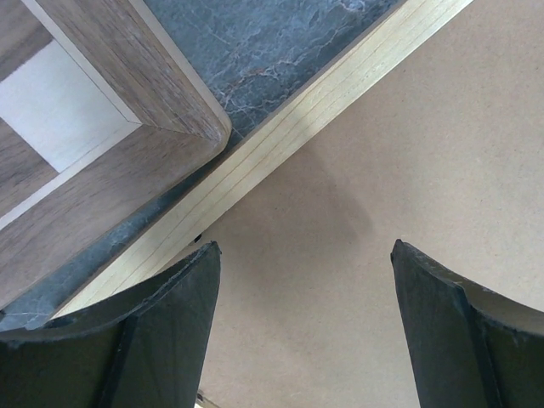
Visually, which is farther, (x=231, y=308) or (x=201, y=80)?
(x=231, y=308)

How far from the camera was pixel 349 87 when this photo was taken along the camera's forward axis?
0.435 feet

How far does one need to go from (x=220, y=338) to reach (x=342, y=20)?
155 mm

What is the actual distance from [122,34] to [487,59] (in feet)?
0.432

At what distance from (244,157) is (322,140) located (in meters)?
0.033

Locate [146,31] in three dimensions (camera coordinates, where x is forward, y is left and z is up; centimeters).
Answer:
(11.7, 3.8, 5.3)

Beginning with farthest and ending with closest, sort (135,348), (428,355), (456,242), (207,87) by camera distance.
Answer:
(456,242) → (207,87) → (428,355) → (135,348)

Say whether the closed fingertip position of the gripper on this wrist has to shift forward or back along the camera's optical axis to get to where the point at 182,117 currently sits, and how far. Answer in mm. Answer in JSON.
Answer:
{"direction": "back", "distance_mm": 22}

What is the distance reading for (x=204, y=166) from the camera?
151 millimetres

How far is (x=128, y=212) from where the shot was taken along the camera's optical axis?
13.9 cm

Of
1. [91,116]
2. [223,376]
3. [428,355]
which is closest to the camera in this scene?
[428,355]

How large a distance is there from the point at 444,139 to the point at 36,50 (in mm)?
147

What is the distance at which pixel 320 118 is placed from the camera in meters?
0.137

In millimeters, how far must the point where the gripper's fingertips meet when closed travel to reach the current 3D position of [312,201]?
23

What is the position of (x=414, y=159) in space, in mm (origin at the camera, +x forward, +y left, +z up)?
(152, -61, 19)

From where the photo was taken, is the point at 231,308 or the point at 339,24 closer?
the point at 339,24

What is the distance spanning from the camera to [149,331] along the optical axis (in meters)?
0.086

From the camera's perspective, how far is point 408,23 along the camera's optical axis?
0.124 metres

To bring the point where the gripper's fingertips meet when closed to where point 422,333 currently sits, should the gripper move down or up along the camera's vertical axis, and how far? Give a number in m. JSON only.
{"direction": "down", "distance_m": 0.021}

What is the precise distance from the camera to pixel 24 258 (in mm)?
145

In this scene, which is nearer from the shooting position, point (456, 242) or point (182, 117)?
point (182, 117)

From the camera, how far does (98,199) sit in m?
0.137

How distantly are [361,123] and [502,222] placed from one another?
8.6cm

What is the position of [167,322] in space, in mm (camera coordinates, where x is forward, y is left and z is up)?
(96, 26, -30)

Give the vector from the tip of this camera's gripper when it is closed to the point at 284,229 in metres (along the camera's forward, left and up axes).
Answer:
(0.017, 0.009, 0.008)

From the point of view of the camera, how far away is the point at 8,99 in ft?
0.406
